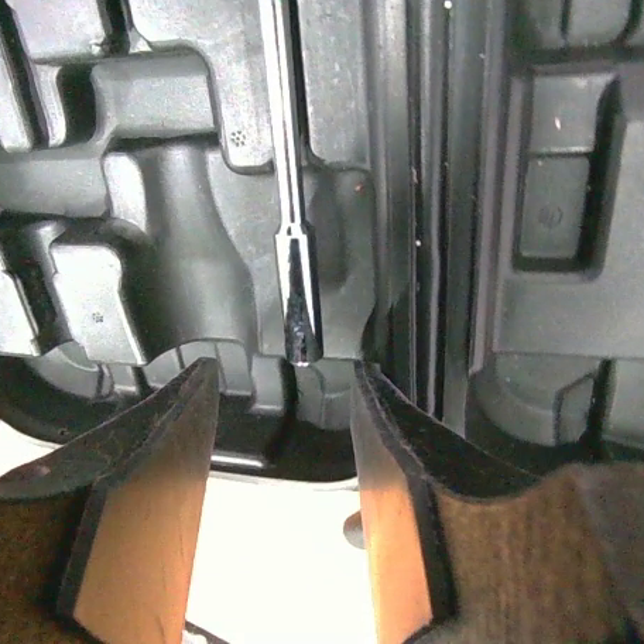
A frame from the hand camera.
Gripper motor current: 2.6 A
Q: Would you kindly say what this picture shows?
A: It shows a gripper's two fingers near a shiny metal rod lying in a dark moulded plastic case.
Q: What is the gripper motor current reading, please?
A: 2.6 A
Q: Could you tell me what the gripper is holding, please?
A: Nothing; its fingers are open.
Q: How far forward of the tool tip is the thin steel shaft located at (287, 178), along the tool axis?
A: Still 1.4 cm.
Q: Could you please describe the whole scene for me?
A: An open, dark grey moulded plastic case with shaped recesses lies on a white surface, and a shiny metal rod with a thicker end rests across its left part. Two gripper fingers with dark edges and orange-brown inner faces reach in from the bottom of the view. The right part of the case shows more moulded recesses, with nothing lying in the ones in view.
